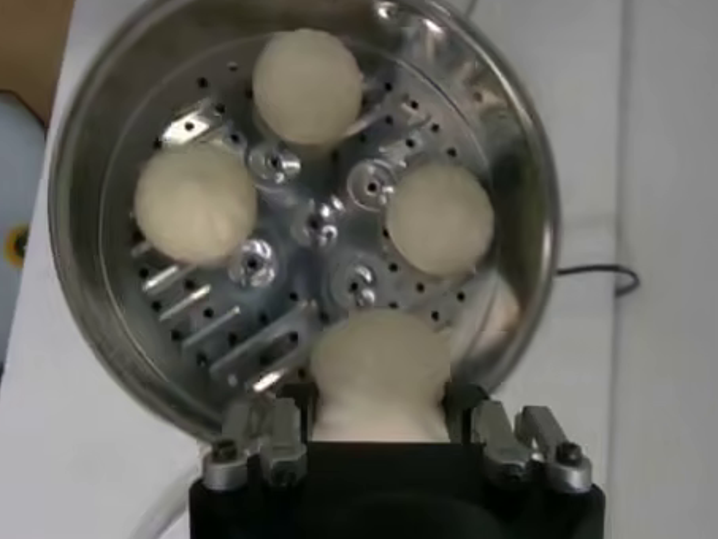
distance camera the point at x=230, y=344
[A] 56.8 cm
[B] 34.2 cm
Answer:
B
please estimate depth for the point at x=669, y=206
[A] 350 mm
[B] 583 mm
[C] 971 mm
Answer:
B
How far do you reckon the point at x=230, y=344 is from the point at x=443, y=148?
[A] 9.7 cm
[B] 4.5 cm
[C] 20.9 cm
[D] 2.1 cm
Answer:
C
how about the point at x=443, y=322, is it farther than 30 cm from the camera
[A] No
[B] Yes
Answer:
B
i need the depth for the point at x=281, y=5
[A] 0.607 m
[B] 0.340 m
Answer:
B
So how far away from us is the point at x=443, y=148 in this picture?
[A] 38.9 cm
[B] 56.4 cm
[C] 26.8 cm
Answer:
A
